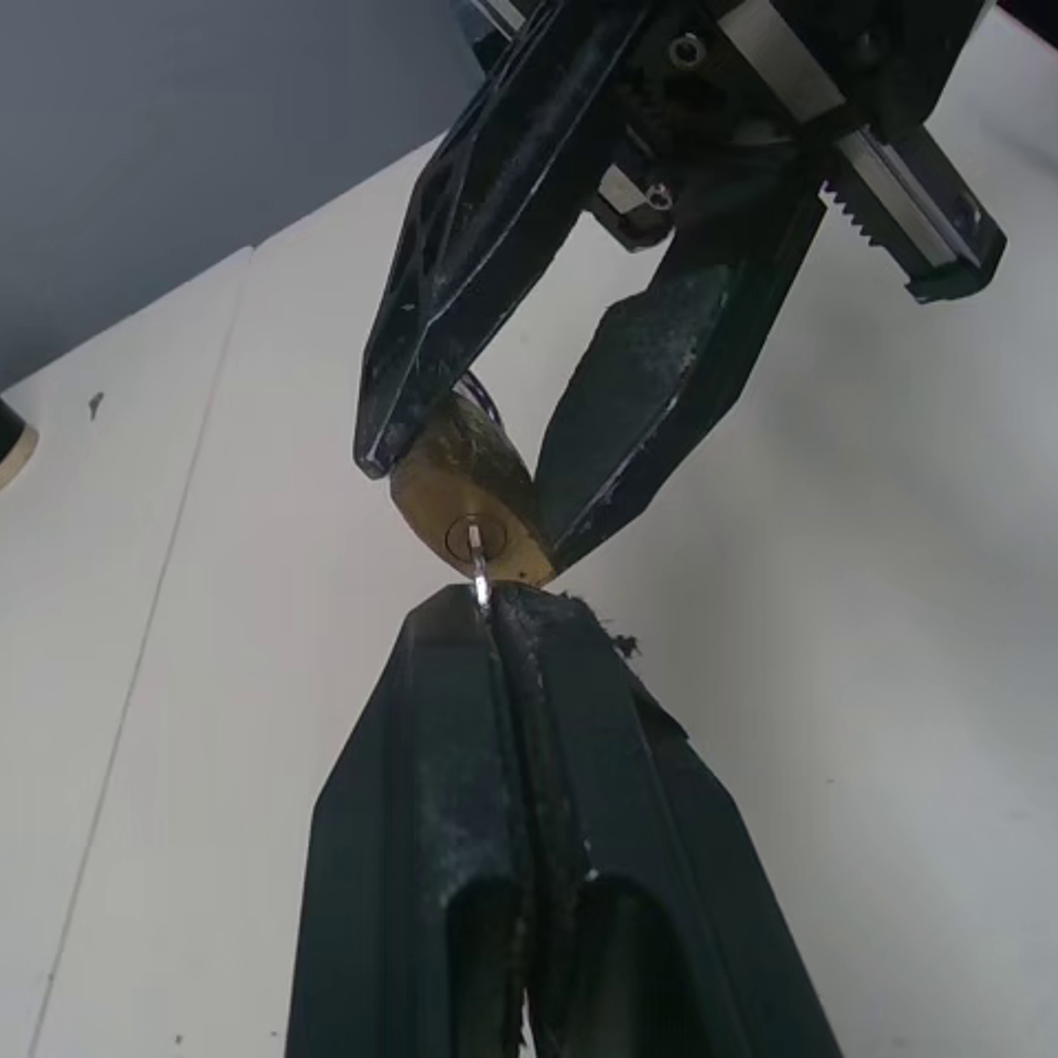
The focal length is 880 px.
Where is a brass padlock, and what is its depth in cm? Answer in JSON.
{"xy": [461, 479], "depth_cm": 11.0}
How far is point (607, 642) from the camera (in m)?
0.078
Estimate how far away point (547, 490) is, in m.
0.117
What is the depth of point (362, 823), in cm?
6.5
